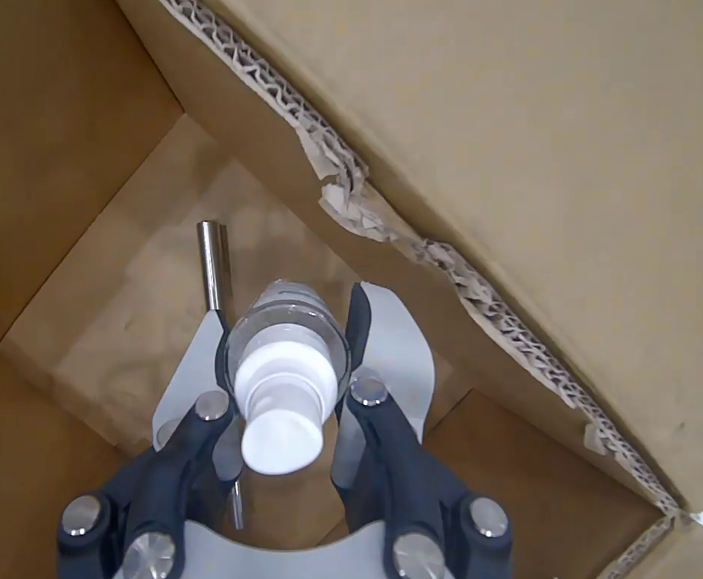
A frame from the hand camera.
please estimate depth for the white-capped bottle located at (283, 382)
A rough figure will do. 79 mm
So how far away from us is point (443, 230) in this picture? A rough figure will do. 115 mm
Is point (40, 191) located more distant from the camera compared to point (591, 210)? yes
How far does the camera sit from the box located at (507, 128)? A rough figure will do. 109 mm
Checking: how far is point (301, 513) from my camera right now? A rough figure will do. 275 mm
